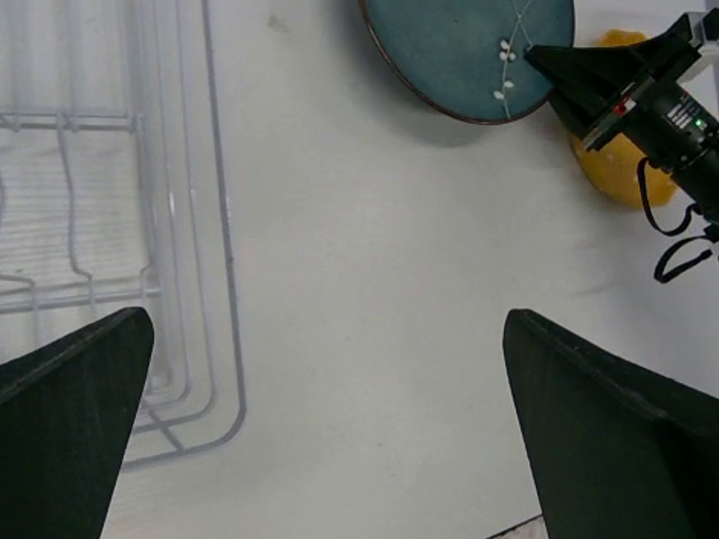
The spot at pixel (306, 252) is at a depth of 44.6 cm.
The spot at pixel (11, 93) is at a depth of 34.8 cm.
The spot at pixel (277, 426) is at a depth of 42.7 cm.
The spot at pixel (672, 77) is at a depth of 45.7 cm.
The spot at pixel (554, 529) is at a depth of 11.6 cm.
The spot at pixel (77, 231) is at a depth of 36.5 cm.
